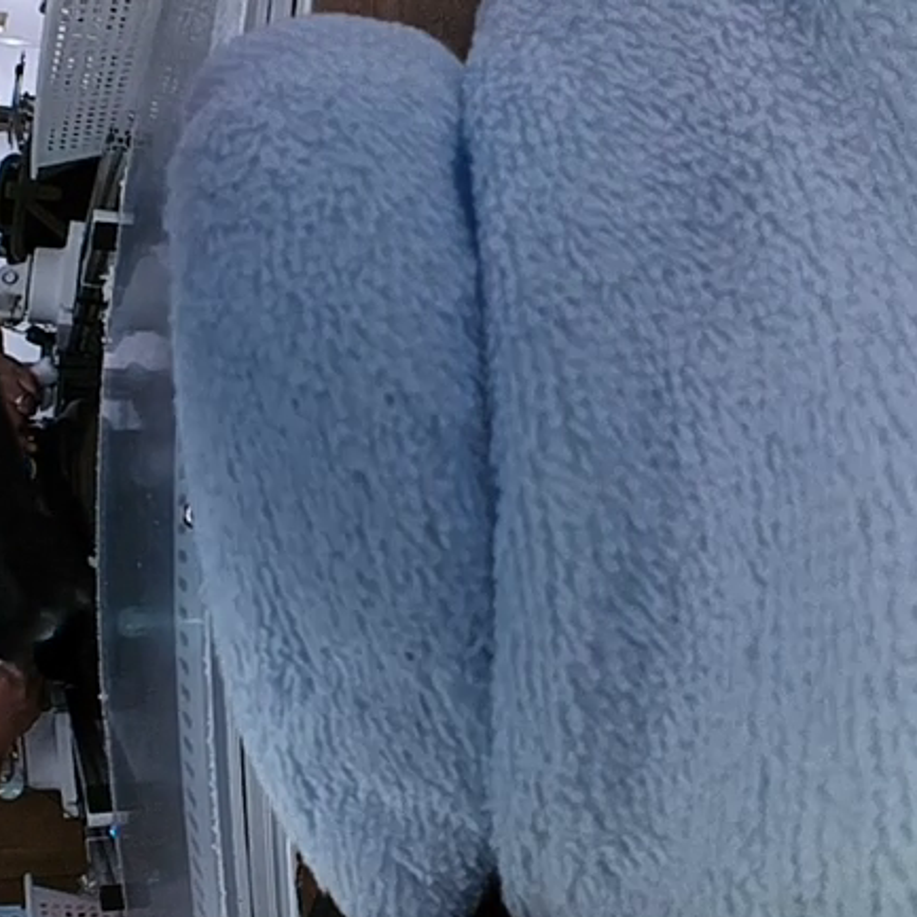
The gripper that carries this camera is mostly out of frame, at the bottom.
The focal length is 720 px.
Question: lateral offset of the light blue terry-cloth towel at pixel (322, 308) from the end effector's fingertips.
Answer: Left by 1cm

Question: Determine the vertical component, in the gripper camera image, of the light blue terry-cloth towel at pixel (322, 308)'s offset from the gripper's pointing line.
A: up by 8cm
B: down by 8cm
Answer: A: up by 8cm

